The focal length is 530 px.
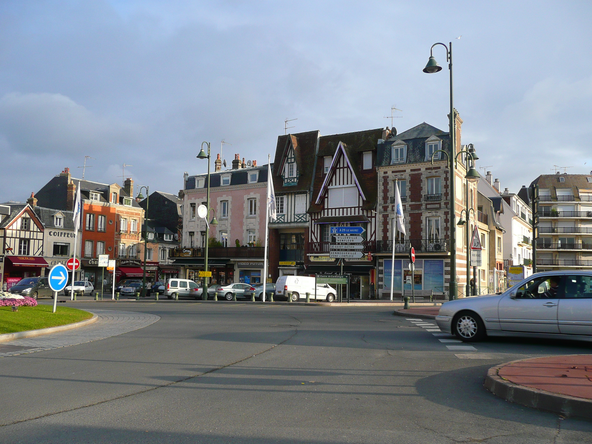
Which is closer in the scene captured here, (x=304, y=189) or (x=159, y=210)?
(x=304, y=189)

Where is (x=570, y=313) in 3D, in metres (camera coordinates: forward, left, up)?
(9.52, -4.99, -1.66)

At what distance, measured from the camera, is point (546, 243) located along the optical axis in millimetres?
77738

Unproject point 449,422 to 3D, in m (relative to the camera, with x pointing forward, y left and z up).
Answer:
(5.16, -1.51, -1.96)

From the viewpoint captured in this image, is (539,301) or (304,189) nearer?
(539,301)

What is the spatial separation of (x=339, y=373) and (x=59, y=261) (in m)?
53.9

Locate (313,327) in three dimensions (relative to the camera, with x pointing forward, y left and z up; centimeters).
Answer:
(1445, -48, -289)

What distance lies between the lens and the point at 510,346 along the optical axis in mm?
10247

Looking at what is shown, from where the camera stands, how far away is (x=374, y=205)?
4005 centimetres

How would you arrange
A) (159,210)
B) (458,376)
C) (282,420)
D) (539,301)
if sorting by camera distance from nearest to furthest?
(282,420) → (458,376) → (539,301) → (159,210)

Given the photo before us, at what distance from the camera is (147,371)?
7.97 metres

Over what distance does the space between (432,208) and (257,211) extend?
1648 cm

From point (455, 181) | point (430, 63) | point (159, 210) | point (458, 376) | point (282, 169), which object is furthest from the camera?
point (159, 210)

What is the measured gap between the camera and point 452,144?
20370mm

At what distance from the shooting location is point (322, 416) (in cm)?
536

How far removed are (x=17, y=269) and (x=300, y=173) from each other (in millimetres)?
29782

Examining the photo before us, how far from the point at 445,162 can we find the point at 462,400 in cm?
3313

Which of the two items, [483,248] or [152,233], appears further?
[152,233]

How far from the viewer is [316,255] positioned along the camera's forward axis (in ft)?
137

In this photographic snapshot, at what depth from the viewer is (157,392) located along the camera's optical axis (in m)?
6.49

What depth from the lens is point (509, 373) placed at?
21.9 ft

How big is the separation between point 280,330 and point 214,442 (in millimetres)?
9236

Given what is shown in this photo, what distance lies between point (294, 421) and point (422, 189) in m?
34.4
